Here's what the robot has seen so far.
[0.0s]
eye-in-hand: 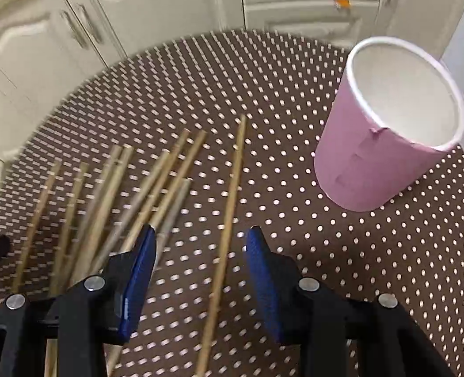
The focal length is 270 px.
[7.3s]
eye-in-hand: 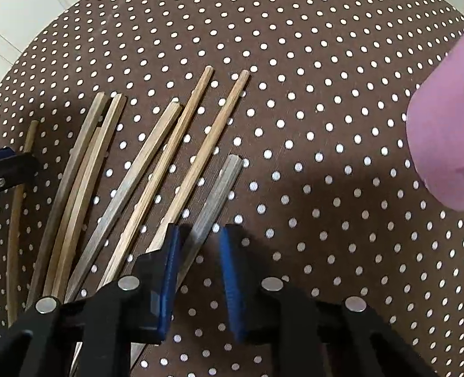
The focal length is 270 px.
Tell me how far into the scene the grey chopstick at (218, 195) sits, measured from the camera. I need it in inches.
5.1 inches
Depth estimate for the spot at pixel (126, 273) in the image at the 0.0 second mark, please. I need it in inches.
3.2 inches
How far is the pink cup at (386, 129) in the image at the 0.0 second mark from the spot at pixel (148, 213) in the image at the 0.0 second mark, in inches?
7.2 inches
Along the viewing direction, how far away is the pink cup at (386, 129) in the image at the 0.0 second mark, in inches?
4.4 inches
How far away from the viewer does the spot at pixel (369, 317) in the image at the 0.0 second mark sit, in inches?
2.8 inches
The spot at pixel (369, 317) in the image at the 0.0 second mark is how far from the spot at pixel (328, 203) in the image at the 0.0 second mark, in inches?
5.8 inches
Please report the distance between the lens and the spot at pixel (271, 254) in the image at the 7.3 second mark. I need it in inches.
4.8 inches
